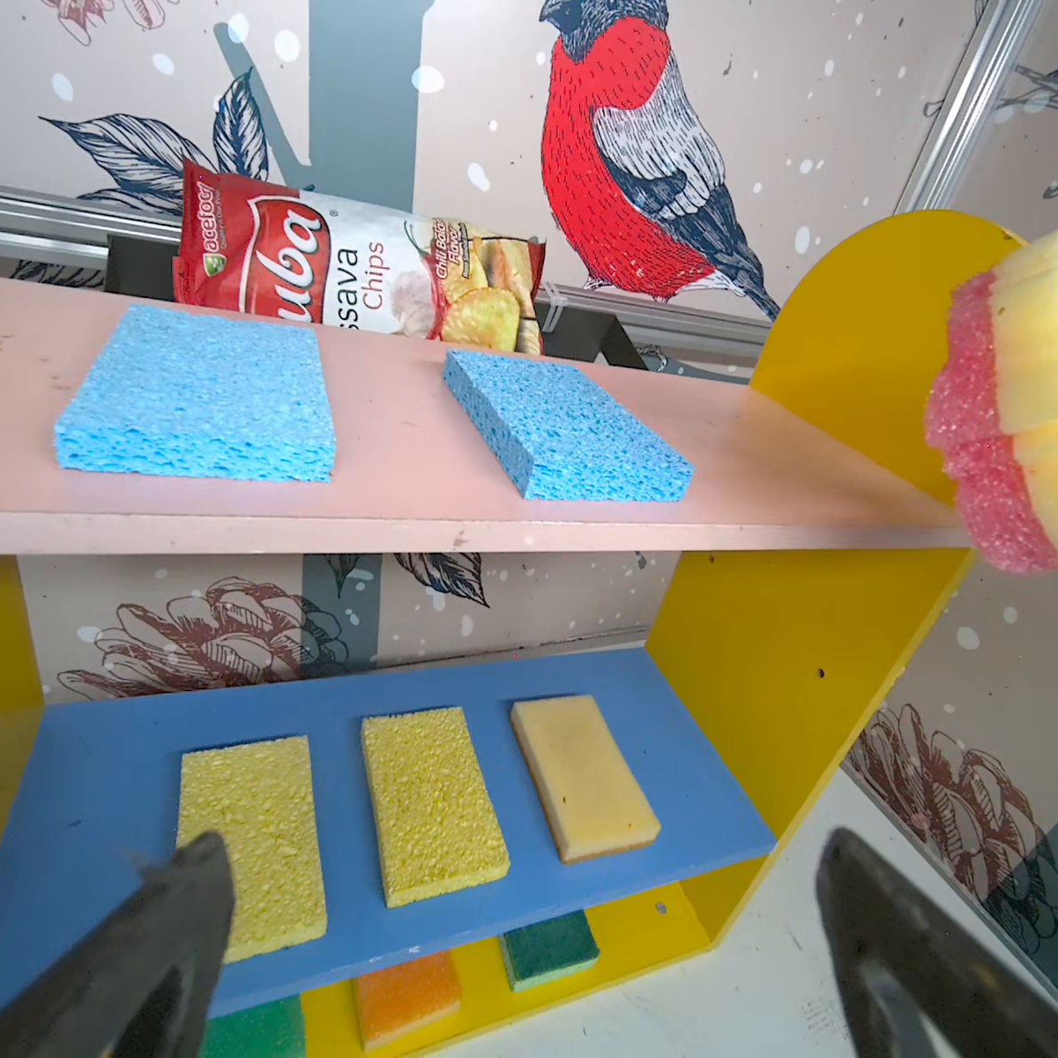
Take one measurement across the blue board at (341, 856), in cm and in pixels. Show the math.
True size ≈ 19.7 cm
Edge pixels: (318, 679), (358, 975)
Size in the image = √((358 − 318)² + (975 − 679)²) = 299 px
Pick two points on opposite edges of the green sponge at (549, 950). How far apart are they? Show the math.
True size ≈ 7.2 cm
Edge pixels: (504, 964), (593, 937)
Size in the image = √((593 − 504)² + (964 − 937)²) = 93 px
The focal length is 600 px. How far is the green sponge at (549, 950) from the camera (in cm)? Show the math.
Depth = focal length × true size ÷ size in the image = 600 × 7.2 ÷ 93 = 46.5 cm
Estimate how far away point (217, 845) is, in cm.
9.2
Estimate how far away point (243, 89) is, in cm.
42.7
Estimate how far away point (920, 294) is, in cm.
35.7
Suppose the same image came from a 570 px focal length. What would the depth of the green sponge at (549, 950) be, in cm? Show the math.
Depth = focal length × true size ÷ size in the image = 570 × 7.2 ÷ 93 = 44.1 cm
